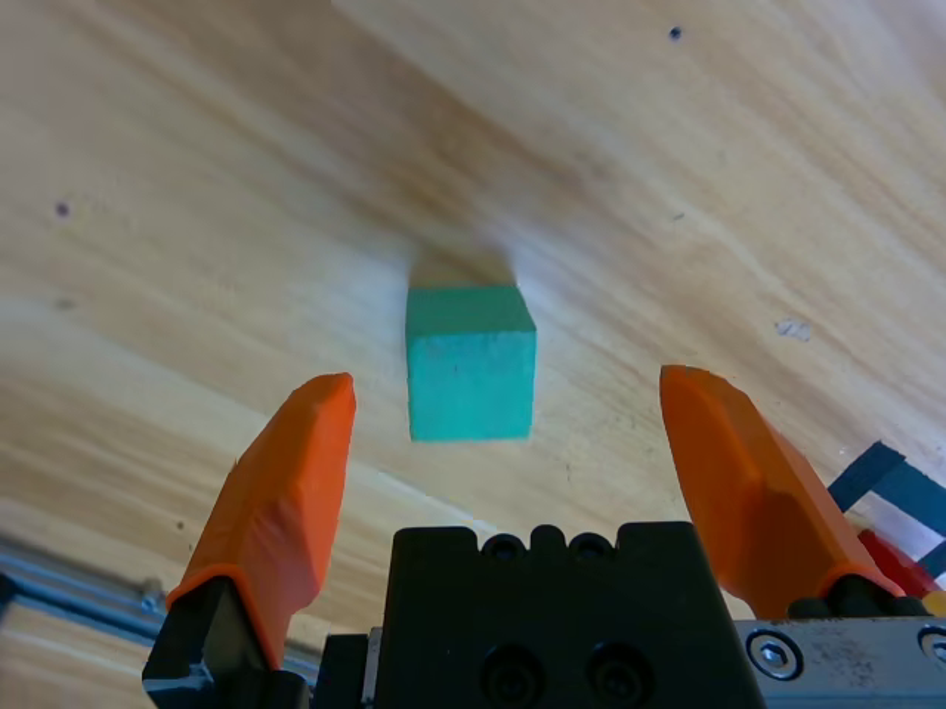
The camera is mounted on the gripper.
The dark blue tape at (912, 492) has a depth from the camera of 27.5 cm.
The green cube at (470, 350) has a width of 3.9 cm.
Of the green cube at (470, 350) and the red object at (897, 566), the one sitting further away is the red object.
